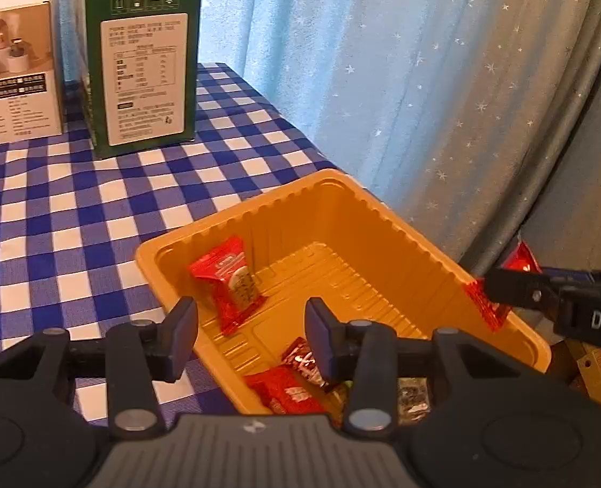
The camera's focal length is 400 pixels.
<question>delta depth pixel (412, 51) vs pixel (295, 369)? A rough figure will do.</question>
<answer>0.50 meters.</answer>
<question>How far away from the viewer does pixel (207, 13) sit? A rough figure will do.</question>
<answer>0.61 meters.</answer>
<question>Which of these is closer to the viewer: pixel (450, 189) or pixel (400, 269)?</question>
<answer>Pixel (400, 269).</answer>
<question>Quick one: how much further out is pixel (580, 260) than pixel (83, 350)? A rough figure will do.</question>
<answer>0.90 meters.</answer>
